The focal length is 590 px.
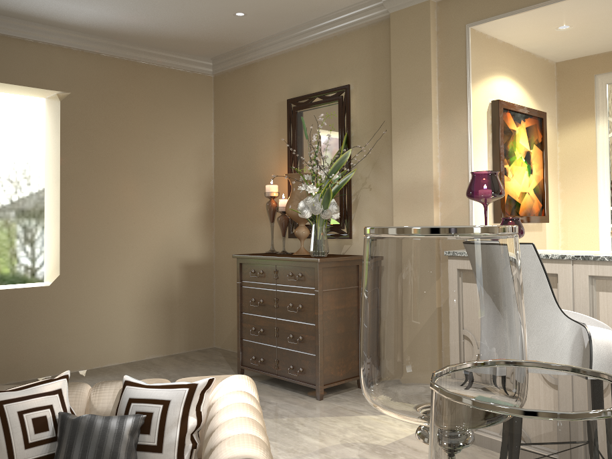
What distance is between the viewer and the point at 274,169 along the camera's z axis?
4.37 metres

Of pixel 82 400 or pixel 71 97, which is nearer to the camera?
pixel 82 400

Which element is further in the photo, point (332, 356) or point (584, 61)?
point (584, 61)

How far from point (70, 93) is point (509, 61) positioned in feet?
9.59

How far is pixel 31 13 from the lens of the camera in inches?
147

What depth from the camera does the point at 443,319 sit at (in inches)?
32.2

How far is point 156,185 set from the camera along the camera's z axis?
4571 mm

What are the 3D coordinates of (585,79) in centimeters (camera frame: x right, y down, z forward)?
(180, -96, 379)

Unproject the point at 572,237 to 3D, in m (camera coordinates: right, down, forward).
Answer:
(1.73, 0.05, 3.87)

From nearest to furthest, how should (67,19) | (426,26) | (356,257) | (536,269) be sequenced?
(536,269), (426,26), (356,257), (67,19)

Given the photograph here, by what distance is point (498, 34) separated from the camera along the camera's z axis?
3317mm

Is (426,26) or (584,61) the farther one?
(584,61)

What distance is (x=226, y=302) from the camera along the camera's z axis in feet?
15.8

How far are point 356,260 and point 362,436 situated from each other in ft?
3.65

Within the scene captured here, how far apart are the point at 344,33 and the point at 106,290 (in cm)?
246

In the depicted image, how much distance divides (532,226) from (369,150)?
1.11m

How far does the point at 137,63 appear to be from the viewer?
4452 millimetres

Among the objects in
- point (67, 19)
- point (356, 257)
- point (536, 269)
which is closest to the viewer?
point (536, 269)

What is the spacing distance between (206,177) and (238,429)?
372 centimetres

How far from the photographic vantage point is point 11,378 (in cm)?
386

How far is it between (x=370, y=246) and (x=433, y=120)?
2.54m

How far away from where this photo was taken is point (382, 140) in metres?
3.62

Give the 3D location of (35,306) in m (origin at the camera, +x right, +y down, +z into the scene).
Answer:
(-1.80, 0.51, 3.96)
